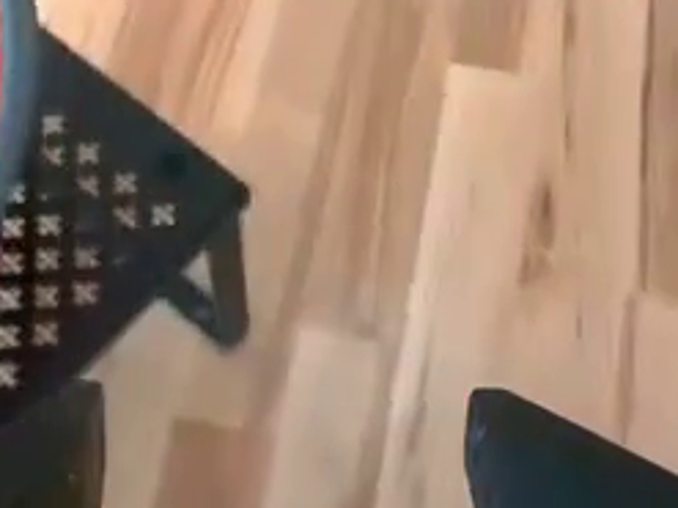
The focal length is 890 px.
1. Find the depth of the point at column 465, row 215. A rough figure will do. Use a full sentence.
The z-distance from the camera to the point at column 465, row 215 is 0.41 metres.
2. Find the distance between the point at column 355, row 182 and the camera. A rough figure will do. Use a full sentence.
The distance between the lens and the point at column 355, row 182 is 0.41 metres.
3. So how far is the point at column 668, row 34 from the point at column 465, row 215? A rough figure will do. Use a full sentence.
In the real scene, the point at column 668, row 34 and the point at column 465, row 215 are separated by 0.14 metres, point to point.
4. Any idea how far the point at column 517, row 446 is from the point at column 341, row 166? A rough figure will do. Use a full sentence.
The distance from the point at column 517, row 446 to the point at column 341, row 166 is 0.33 metres.
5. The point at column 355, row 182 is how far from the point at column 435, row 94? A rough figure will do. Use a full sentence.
In the real scene, the point at column 435, row 94 and the point at column 355, row 182 are separated by 0.06 metres, point to point.
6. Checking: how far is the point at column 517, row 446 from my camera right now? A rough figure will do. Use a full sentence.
Along the camera's viewing axis, the point at column 517, row 446 is 0.09 metres out.
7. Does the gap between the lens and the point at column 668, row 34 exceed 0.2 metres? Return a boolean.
true
